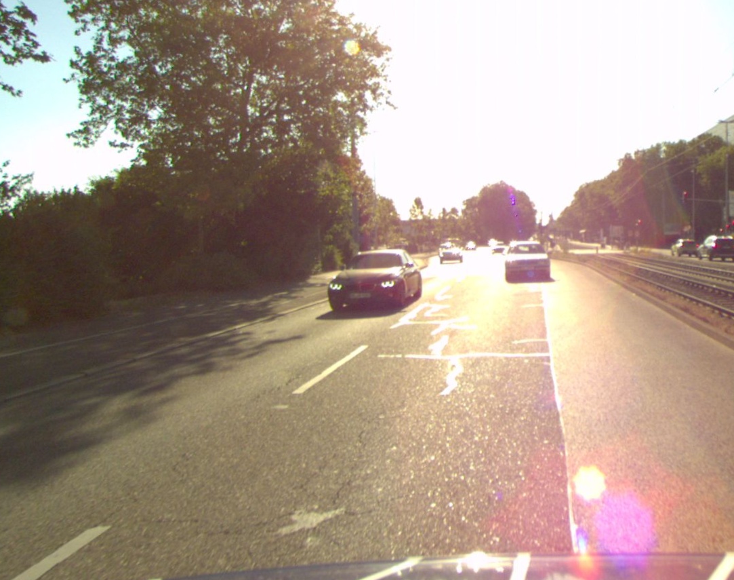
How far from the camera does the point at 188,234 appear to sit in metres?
28.7

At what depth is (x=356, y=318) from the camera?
580 inches

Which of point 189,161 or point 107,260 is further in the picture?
point 189,161

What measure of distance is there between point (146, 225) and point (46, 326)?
44.0ft

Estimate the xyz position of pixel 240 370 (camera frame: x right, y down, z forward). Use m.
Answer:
(-1.58, 1.10, 9.49)

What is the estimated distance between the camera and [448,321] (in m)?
13.0

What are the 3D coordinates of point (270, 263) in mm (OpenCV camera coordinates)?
(-3518, -1162, 27092)

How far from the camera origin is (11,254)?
48.2 ft

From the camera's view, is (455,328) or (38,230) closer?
(455,328)

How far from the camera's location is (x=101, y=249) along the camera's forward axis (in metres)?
17.1

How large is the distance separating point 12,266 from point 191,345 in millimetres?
5167

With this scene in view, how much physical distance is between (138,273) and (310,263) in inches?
271

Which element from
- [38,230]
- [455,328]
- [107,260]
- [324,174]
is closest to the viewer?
[455,328]

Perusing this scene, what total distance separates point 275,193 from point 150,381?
1900 cm

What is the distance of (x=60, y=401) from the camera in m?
8.61

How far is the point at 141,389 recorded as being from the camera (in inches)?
346

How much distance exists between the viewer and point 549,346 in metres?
9.03

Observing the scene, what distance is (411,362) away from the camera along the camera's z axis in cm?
893

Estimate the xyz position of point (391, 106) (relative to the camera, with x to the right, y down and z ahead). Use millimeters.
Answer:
(1328, -8090, 27273)

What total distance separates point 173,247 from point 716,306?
74.9 ft

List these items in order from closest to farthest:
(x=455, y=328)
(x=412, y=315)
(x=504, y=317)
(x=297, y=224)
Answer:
1. (x=455, y=328)
2. (x=504, y=317)
3. (x=412, y=315)
4. (x=297, y=224)

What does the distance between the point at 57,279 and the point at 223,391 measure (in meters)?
8.62

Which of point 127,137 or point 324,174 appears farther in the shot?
point 324,174
